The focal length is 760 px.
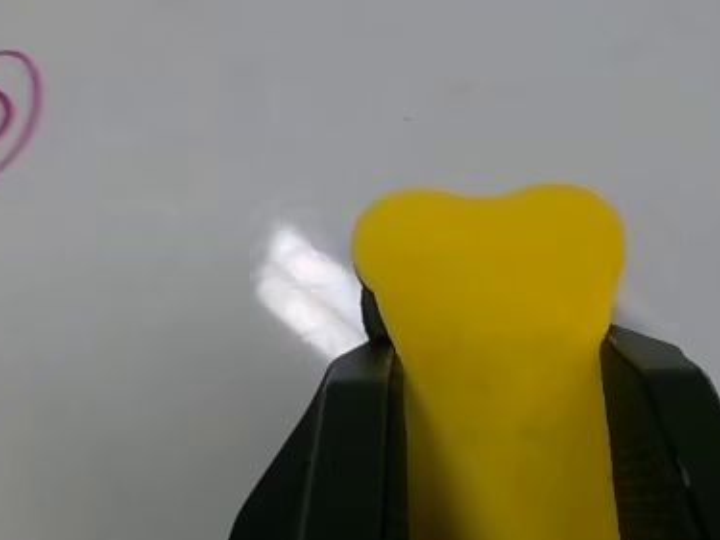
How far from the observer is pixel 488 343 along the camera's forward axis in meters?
0.092

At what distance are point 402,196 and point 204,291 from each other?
0.065 metres

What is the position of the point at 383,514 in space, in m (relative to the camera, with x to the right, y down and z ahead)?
(0.002, 0.021, 0.064)

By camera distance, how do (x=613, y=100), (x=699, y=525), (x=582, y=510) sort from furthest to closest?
(x=613, y=100), (x=582, y=510), (x=699, y=525)

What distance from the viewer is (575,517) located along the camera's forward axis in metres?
0.085

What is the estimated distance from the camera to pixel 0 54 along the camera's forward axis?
0.195m

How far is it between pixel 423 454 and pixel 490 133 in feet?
0.276

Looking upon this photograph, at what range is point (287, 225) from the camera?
0.156 metres

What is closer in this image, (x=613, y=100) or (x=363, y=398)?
(x=363, y=398)

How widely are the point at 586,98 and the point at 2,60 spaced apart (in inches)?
5.55

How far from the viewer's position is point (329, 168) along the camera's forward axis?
16.0 cm

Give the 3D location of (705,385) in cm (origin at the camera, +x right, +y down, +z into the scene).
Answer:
(3.6, 1.2, 7.5)

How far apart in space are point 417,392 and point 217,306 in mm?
70

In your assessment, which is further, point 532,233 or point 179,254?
point 179,254

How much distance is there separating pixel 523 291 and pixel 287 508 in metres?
0.042

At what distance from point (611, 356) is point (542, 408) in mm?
10

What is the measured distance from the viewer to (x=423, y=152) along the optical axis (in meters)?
0.156

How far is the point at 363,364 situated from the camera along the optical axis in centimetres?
9.0

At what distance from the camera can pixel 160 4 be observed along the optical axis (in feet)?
0.625

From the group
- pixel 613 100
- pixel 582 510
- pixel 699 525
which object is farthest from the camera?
pixel 613 100

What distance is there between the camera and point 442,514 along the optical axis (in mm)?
87

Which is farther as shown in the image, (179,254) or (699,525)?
(179,254)

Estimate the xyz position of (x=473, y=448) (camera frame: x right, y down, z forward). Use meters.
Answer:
(0.013, 0.021, 0.088)
